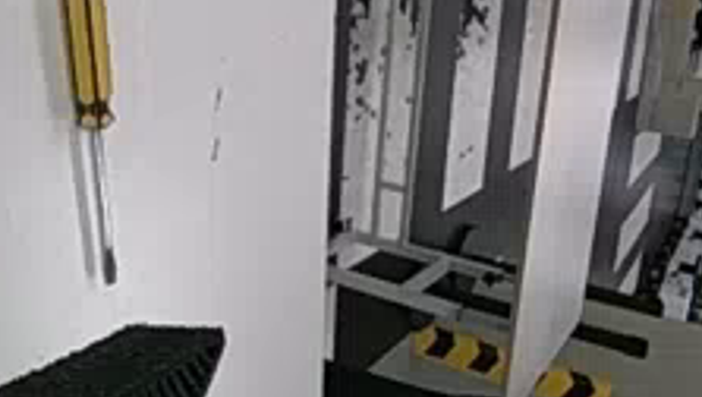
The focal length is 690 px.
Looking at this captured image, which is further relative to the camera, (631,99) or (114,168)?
(631,99)

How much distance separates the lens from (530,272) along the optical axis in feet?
4.335

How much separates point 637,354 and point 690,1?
5.129 m

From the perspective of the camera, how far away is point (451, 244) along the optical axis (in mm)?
2904

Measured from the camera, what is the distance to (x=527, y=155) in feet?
11.494

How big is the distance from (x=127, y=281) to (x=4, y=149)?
125 mm

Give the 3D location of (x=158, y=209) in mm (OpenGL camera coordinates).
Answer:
(-124, -6, -483)

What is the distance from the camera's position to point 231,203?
541 mm

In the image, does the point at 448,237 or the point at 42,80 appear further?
the point at 448,237

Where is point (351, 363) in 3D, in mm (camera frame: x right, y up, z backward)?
(12, -551, -2375)

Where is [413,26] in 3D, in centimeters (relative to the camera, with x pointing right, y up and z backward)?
(20.7, 56.2, -219.9)

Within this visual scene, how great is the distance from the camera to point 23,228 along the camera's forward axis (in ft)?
1.337

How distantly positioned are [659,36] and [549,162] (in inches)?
221.53

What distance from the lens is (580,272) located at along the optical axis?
5.687 ft

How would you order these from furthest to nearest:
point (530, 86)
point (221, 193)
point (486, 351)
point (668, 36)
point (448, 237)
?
point (668, 36), point (530, 86), point (448, 237), point (486, 351), point (221, 193)

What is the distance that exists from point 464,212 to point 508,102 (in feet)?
1.938

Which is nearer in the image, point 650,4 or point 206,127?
point 206,127

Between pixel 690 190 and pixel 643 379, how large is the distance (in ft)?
27.324

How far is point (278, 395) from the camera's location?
2.143 ft

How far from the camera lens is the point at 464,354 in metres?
2.639

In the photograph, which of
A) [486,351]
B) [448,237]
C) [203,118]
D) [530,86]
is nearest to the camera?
[203,118]

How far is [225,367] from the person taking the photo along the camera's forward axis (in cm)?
58.1

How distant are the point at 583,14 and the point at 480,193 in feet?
6.094
